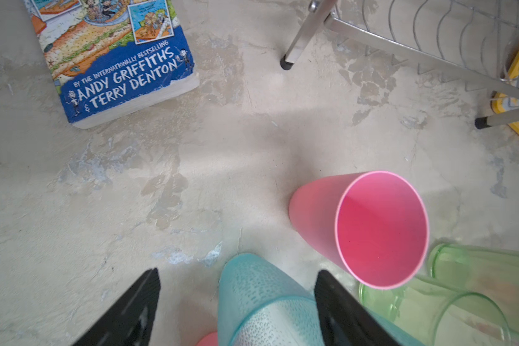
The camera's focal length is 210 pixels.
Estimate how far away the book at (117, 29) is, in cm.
19.5
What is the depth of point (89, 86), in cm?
19.9
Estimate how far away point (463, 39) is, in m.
0.321
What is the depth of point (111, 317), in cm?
6.7
